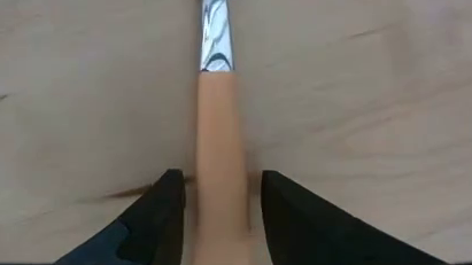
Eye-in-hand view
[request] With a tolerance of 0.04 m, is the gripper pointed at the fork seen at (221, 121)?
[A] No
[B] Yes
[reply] B
